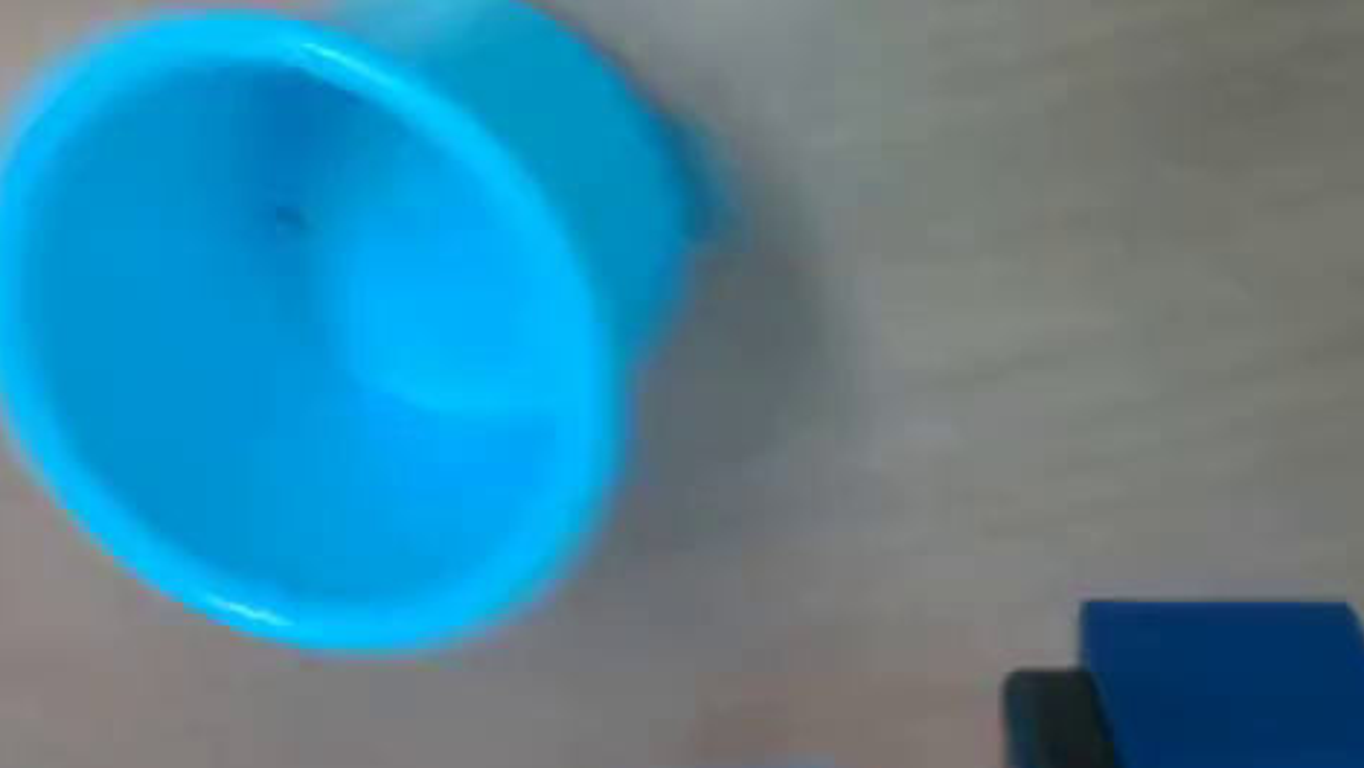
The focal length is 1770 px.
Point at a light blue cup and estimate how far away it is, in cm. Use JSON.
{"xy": [298, 333], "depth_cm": 33.5}
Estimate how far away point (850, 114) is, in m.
0.316
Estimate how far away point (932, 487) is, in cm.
33.5
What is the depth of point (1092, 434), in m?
0.326
